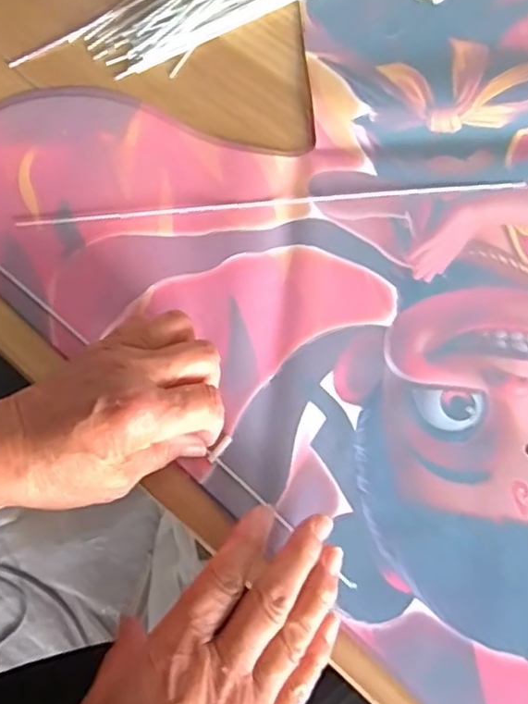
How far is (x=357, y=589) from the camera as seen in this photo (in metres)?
0.34

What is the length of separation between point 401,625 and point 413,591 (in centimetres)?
1.8

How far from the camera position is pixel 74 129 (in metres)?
0.40

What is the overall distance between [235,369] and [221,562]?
109 millimetres

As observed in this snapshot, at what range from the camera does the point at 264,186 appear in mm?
398

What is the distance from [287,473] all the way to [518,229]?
0.22 m

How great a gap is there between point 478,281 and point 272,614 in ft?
0.78

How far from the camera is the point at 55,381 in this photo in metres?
0.30

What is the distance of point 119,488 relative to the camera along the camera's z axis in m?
0.30

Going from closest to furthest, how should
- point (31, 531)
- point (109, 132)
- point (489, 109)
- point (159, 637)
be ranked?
point (159, 637), point (109, 132), point (489, 109), point (31, 531)

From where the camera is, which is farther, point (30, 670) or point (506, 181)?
point (506, 181)

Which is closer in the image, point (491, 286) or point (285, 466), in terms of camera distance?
point (285, 466)

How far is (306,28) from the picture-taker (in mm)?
450

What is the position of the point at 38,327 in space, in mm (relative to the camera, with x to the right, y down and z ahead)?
(-134, -15, 358)

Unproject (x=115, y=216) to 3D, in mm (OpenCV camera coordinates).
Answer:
(-95, -86, 381)

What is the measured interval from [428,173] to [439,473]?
0.19 m

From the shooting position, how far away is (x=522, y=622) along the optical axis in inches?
13.60

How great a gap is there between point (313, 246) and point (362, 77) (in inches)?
5.43

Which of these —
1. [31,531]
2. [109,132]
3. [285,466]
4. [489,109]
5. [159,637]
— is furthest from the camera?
[31,531]

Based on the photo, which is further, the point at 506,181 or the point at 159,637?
the point at 506,181

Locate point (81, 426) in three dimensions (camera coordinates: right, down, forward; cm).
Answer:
(-8.3, 3.3, 27.7)

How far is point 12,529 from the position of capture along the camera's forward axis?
2.610 feet

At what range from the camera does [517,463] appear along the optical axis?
14.54 inches
